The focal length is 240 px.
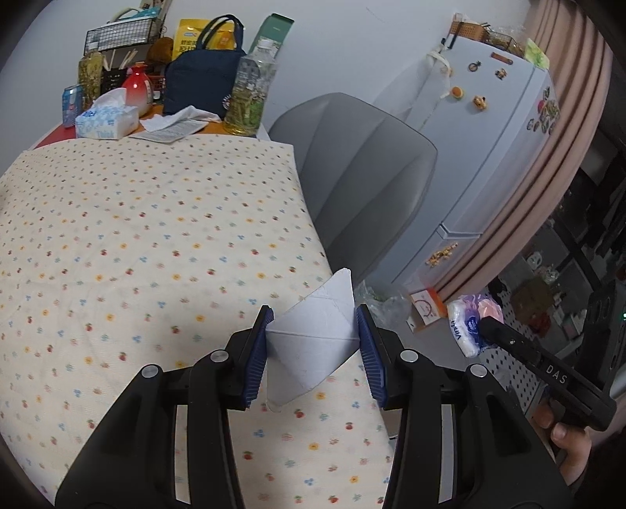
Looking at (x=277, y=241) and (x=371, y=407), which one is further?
(x=277, y=241)

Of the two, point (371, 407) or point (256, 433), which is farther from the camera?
point (371, 407)

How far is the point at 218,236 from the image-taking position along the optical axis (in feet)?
0.863

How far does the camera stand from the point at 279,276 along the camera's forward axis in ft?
0.838

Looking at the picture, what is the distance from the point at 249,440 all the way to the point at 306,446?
46 mm

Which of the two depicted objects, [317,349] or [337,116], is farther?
[337,116]

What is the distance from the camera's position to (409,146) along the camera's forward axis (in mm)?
509

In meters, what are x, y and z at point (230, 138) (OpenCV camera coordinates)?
(-0.168, -0.228, 0.431)

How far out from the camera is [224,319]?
20.0cm

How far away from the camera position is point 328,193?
660 millimetres

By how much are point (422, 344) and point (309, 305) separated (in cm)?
132.8

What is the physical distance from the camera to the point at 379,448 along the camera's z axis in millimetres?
155

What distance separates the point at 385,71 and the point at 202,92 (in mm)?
806

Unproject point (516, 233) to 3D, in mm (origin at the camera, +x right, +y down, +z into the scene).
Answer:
(1051, -90, 910)

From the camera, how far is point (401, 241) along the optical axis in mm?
1119

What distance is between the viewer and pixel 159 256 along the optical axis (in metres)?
0.215

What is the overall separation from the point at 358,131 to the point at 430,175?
23.8 cm
